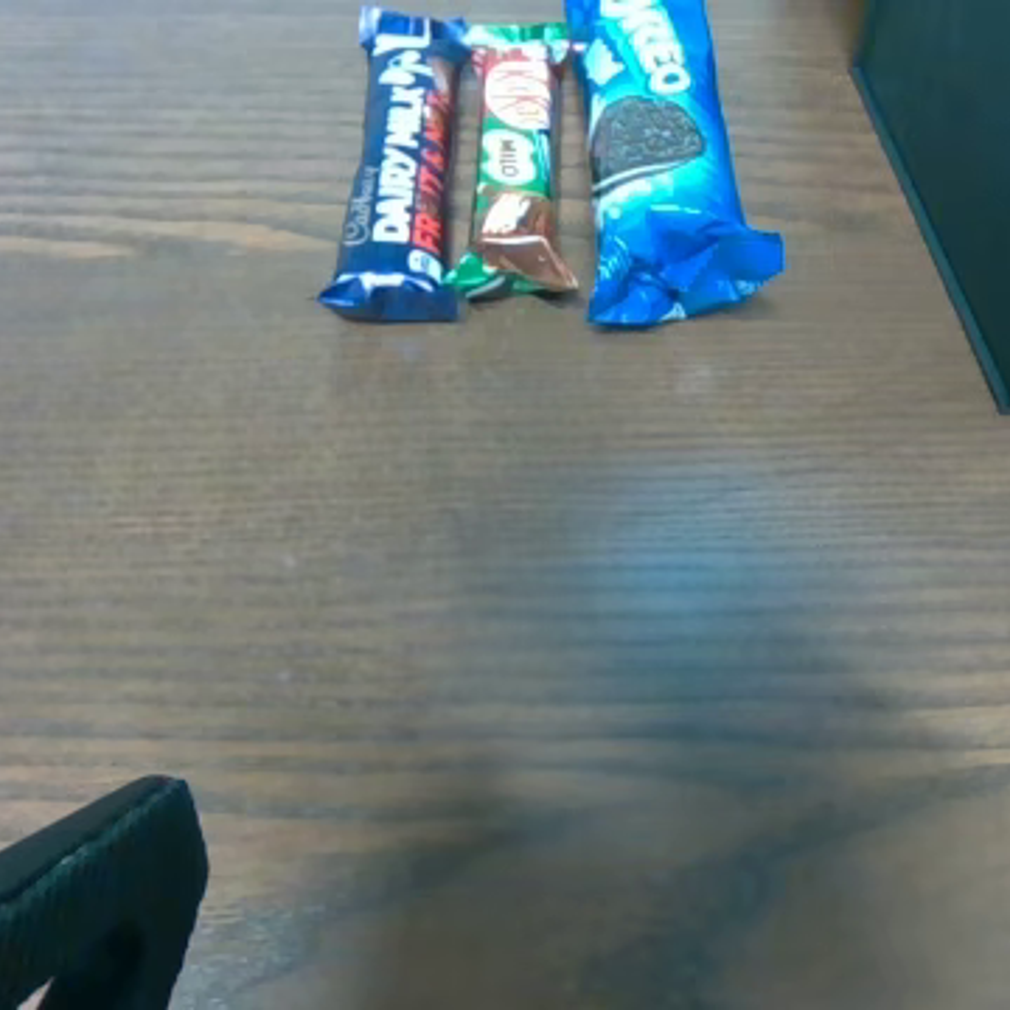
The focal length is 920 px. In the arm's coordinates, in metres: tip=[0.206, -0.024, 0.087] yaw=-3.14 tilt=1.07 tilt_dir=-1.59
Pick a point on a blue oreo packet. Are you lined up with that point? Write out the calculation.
Blue oreo packet: pixel (691, 262)
Going straight down, the gripper lands at: (578, 973)
Gap right in the picture ≈ 0.025 m
Gap up in the picture ≈ 0.177 m
Picture right, in the arm's axes = (cos(yaw), sin(yaw)) = (cos(-3.14), sin(-3.14)) = (-1.000, -0.002)
Picture up, in the arm's axes = (-sin(yaw), cos(yaw)) = (0.002, -1.000)
Move = gap right · picture right + gap up · picture up = 0.025 · (-1.000, -0.002) + 0.177 · (0.002, -1.000) = (-0.025, -0.177) m
Target = tip + move = (0.206, -0.024) + (-0.025, -0.177) = (0.181, -0.201) m
Length of the move = √((-0.025)² + (-0.177)²) = 0.179 m
Lined up (within 0.02 m)? 0.179 ≥ 0.02, so no
